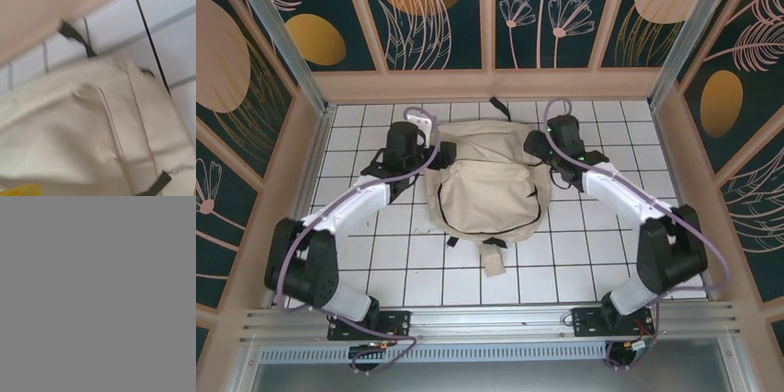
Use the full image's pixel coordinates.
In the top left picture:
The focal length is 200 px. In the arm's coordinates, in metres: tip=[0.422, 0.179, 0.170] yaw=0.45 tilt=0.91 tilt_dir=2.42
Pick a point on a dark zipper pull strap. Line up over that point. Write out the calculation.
Dark zipper pull strap: at (148, 192)
Going straight down, the gripper lands at: (176, 192)
Gap right in the picture ≈ -0.014 m
Gap up in the picture ≈ 0.000 m
Picture right, in the arm's axes = (cos(yaw), sin(yaw)) = (cos(0.45), sin(0.45)) = (0.900, 0.435)
Picture up, in the arm's axes = (-sin(yaw), cos(yaw)) = (-0.435, 0.900)
Move = gap right × picture right + gap up × picture up = -0.014 × (0.900, 0.435) + 0.000 × (-0.435, 0.900) = (-0.013, -0.006) m
Goal = tip + move = (0.422, 0.179) + (-0.013, -0.006) = (0.409, 0.173) m
Length of the move = √((-0.013)² + (-0.006)²) = 0.014 m
Lined up before the move (within 0.02 m)? 0.014 < 0.02, so yes
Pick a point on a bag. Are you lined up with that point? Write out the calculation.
Bag: at (62, 147)
Going straight down, the gripper lands at: (176, 192)
Gap right in the picture ≈ -0.105 m
Gap up in the picture ≈ 0.047 m
Picture right, in the arm's axes = (cos(yaw), sin(yaw)) = (cos(0.45), sin(0.45)) = (0.900, 0.435)
Picture up, in the arm's axes = (-sin(yaw), cos(yaw)) = (-0.435, 0.900)
Move = gap right × picture right + gap up × picture up = -0.105 × (0.900, 0.435) + 0.047 × (-0.435, 0.900) = (-0.115, -0.003) m
Goal = tip + move = (0.422, 0.179) + (-0.115, -0.003) = (0.307, 0.176) m
Length of the move = √((-0.115)² + (-0.003)²) = 0.115 m
Lined up (within 0.02 m)? 0.115 ≥ 0.02, so no
